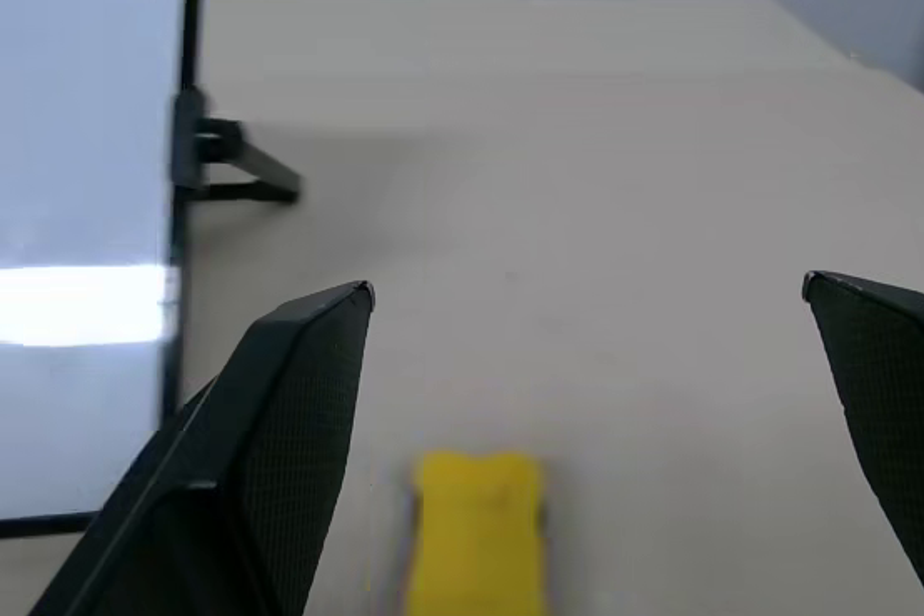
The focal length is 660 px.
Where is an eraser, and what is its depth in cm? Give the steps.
Pixel: (476, 545)
Edges: (415, 545), (543, 549)
Apparent size = sqrt((543 - 415)^2 + (549 - 545)^2) = 128 px
Physical size ≈ 3.2 cm
Depth = focal length * physical size / apparent size = 660 * 3.2 / 128 = 16.5 cm
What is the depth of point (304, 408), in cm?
7.3
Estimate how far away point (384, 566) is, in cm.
17.1
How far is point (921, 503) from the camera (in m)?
0.07
